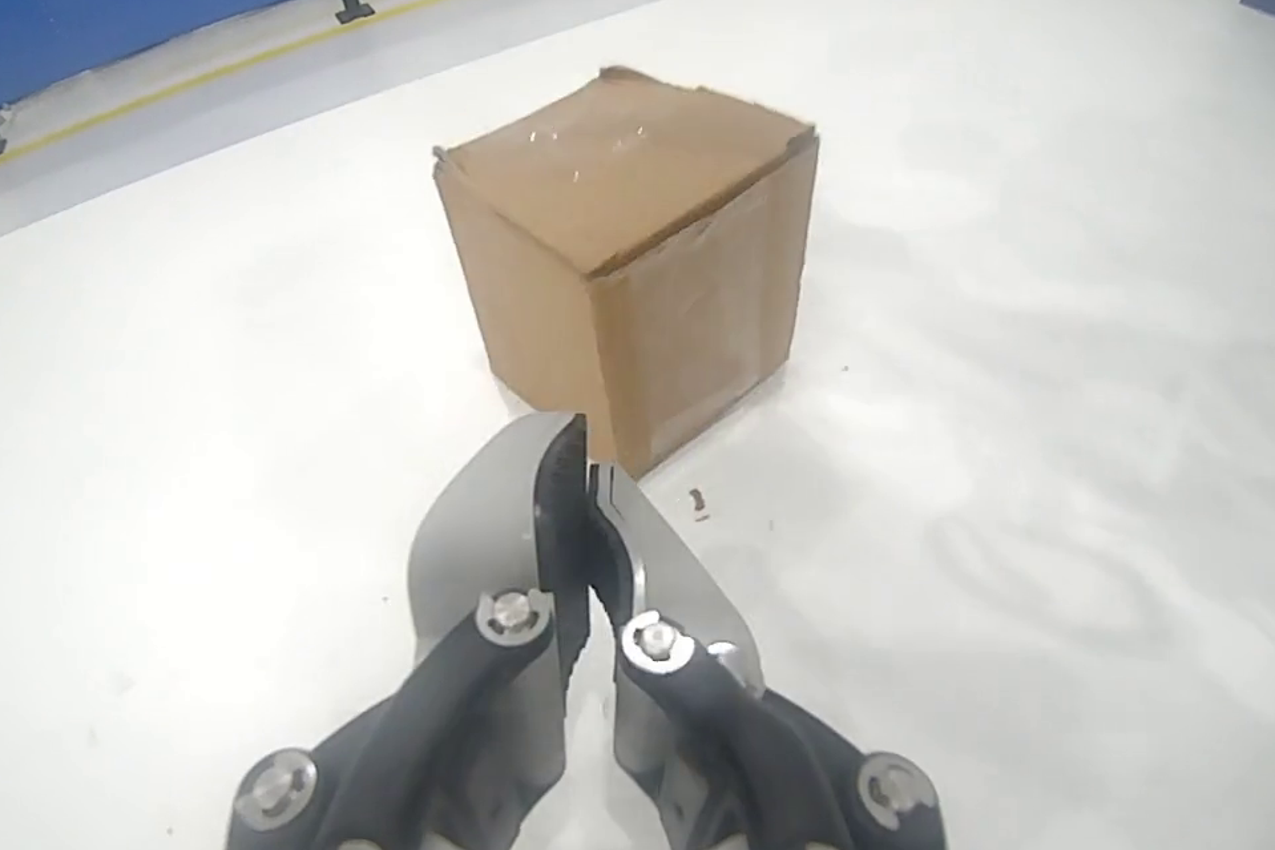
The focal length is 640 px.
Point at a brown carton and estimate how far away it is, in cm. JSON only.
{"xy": [630, 230], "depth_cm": 14.8}
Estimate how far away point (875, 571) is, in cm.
18.0
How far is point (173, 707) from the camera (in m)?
0.181
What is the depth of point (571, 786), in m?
0.157
